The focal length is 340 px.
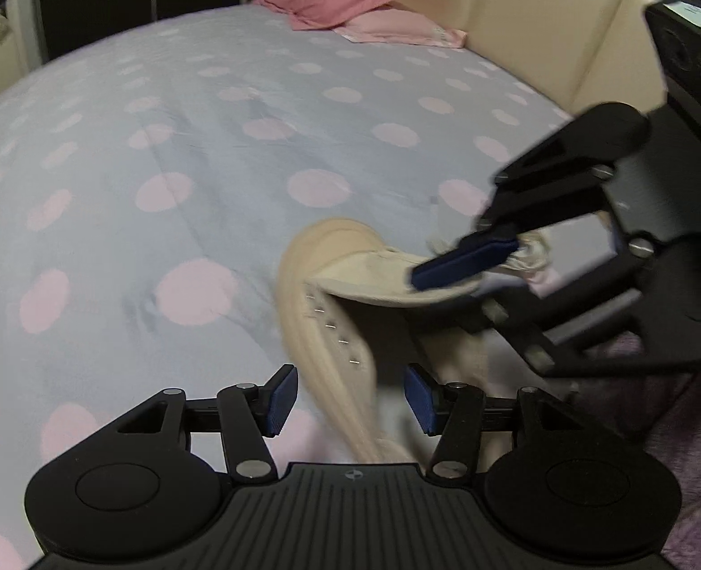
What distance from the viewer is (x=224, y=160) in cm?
38.1

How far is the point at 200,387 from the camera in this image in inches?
9.10

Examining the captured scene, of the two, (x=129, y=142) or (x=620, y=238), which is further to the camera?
(x=129, y=142)

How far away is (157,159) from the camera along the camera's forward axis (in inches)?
14.53

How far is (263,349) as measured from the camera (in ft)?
0.846

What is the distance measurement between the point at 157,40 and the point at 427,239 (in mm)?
1093

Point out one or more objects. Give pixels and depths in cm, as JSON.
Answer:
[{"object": "beige shoe", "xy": [333, 306], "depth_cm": 22.2}, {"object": "cream headboard", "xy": [552, 46], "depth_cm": 66.3}]

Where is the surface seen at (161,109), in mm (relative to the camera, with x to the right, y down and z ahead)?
(-325, -303, 447)

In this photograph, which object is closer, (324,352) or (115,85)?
(324,352)

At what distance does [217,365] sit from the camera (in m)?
0.244

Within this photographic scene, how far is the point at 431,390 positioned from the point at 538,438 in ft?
0.155

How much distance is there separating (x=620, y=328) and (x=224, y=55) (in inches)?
34.24

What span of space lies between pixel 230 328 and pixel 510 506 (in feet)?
0.833

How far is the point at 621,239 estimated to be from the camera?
93mm

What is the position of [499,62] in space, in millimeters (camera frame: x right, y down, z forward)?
(498, -749, 856)

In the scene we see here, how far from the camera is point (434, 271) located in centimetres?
16.6

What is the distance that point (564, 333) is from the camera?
105 millimetres

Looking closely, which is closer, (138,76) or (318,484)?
(318,484)
